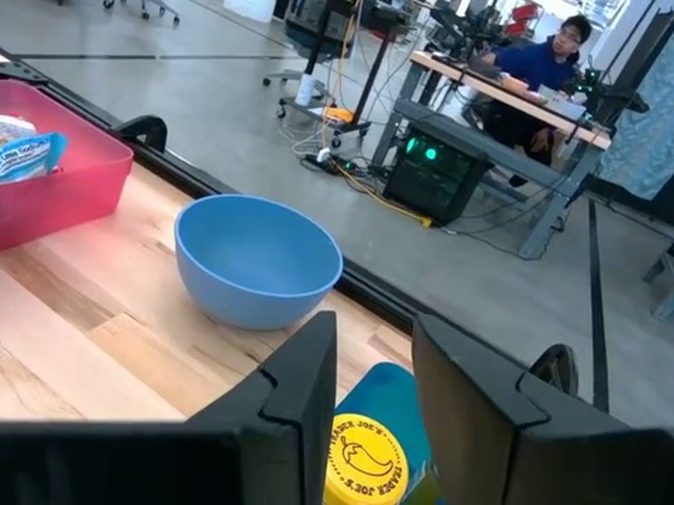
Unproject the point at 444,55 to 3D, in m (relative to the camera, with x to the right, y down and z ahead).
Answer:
(0.707, -1.300, 3.010)

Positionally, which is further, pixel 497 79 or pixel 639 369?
pixel 497 79

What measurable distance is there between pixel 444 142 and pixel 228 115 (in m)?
1.538

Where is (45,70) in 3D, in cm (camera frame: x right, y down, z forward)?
(-180.8, -112.9, 280.8)

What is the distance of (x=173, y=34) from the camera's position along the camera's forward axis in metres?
4.471

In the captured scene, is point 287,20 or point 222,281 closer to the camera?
point 222,281

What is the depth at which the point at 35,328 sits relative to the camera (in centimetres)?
33.5

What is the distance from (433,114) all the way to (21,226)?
2.837 m

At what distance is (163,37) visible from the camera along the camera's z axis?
14.144 ft

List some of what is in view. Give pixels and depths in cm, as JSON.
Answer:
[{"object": "yellow bottle lid", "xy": [369, 449], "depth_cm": 21.8}]

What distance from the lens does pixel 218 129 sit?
3.002 metres

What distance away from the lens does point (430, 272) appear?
96.39 inches

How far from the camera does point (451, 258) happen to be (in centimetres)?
267.3

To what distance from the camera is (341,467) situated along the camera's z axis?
8.12 inches

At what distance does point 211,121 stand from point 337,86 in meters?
1.100

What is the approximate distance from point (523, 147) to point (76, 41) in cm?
334.2

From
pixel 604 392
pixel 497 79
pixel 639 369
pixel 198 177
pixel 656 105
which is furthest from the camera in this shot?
pixel 656 105

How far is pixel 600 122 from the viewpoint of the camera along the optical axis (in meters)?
2.821
